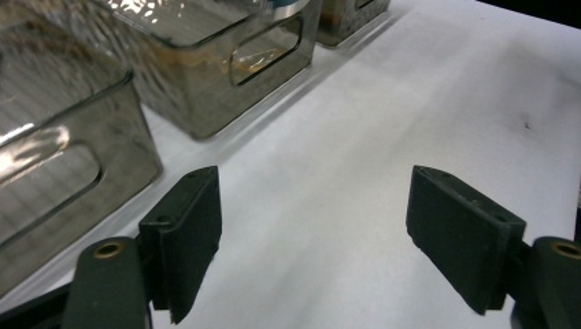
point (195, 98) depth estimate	7.5 in
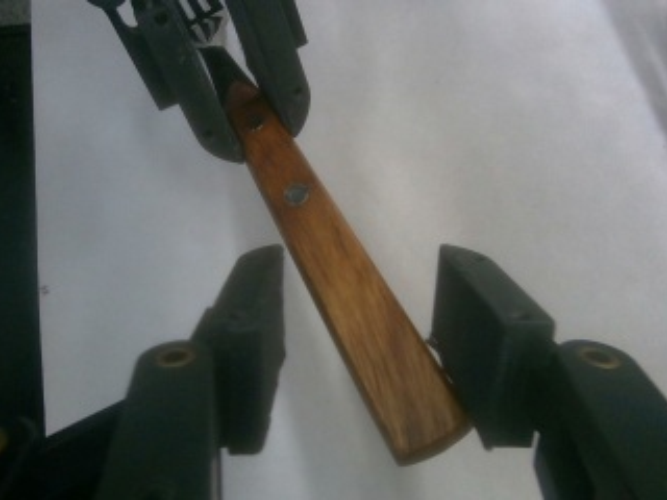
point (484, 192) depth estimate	6.1 in
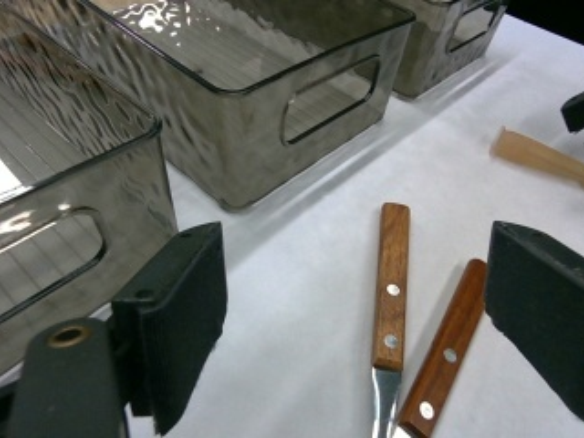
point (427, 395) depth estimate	6.1 in
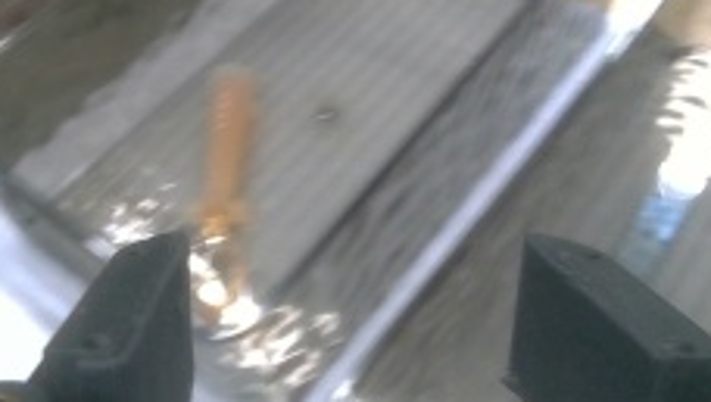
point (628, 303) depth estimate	3.2 in
